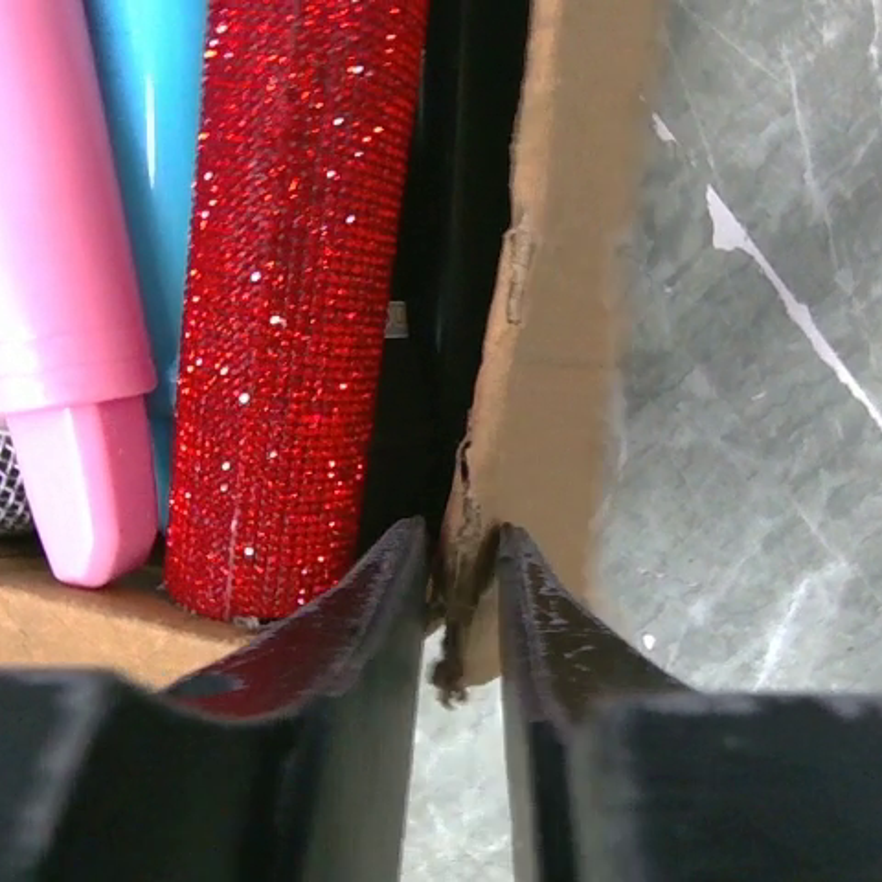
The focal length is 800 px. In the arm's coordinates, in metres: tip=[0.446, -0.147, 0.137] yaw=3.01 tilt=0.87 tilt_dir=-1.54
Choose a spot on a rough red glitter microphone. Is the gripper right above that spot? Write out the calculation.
Rough red glitter microphone: at (293, 296)
Where the gripper would land: (465, 538)
Error right in the picture ≈ -0.029 m
Error up in the picture ≈ 0.044 m
Picture right, in the arm's axes = (cos(yaw), sin(yaw)) = (cos(3.01), sin(3.01)) = (-0.991, 0.131)
Picture up, in the arm's axes = (-sin(yaw), cos(yaw)) = (-0.131, -0.991)
Move = error right × picture right + error up × picture up = -0.029 × (-0.991, 0.131) + 0.044 × (-0.131, -0.991) = (0.023, -0.047) m
New position = tip + move = (0.446, -0.147) + (0.023, -0.047) = (0.469, -0.194) m
Distance to move = √(0.023² + (-0.047)²) = 0.052 m
Lined up (within 0.02 m)? 0.052 ≥ 0.02, so no
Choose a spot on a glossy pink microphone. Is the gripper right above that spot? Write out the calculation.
Glossy pink microphone: at (17, 241)
Where the gripper would land: (465, 538)
Error right in the picture ≈ -0.081 m
Error up in the picture ≈ 0.054 m
Picture right, in the arm's axes = (cos(yaw), sin(yaw)) = (cos(3.01), sin(3.01)) = (-0.991, 0.131)
Picture up, in the arm's axes = (-sin(yaw), cos(yaw)) = (-0.131, -0.991)
Move = error right × picture right + error up × picture up = -0.081 × (-0.991, 0.131) + 0.054 × (-0.131, -0.991) = (0.073, -0.064) m
New position = tip + move = (0.446, -0.147) + (0.073, -0.064) = (0.519, -0.211) m
Distance to move = √(0.073² + (-0.064)²) = 0.097 m
Lined up (within 0.02 m)? 0.097 ≥ 0.02, so no
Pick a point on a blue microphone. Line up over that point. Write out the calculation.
Blue microphone: at (147, 149)
Where the gripper would land: (465, 538)
Error right in the picture ≈ -0.062 m
Error up in the picture ≈ 0.073 m
Picture right, in the arm's axes = (cos(yaw), sin(yaw)) = (cos(3.01), sin(3.01)) = (-0.991, 0.131)
Picture up, in the arm's axes = (-sin(yaw), cos(yaw)) = (-0.131, -0.991)
Move = error right × picture right + error up × picture up = -0.062 × (-0.991, 0.131) + 0.073 × (-0.131, -0.991) = (0.052, -0.080) m
New position = tip + move = (0.446, -0.147) + (0.052, -0.080) = (0.498, -0.227) m
Distance to move = √(0.052² + (-0.080)²) = 0.095 m
Lined up already (within 0.02 m)? 0.095 ≥ 0.02, so no
